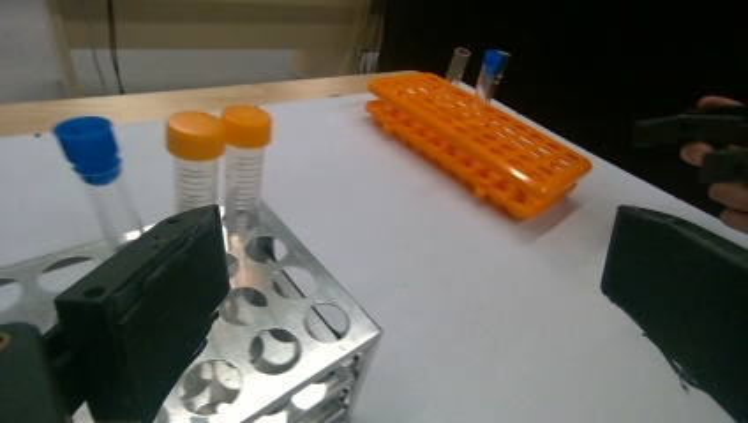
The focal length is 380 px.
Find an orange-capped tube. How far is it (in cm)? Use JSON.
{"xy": [247, 120], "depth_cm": 15.5}
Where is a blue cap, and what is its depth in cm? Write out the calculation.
Location: (83, 133)
Opposite edges: (79, 118), (98, 184)
Size in the image = √((98 − 79)² + (184 − 118)²) = 69 px
Actual size ≈ 2.3 cm
Distance = focal length × actual size / size in the image = 380 × 2.3 / 69 = 12.7 cm
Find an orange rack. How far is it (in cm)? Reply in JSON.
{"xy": [521, 170], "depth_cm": 35.8}
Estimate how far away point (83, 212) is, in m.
0.264
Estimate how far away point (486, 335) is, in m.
0.261
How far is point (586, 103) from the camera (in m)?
1.056
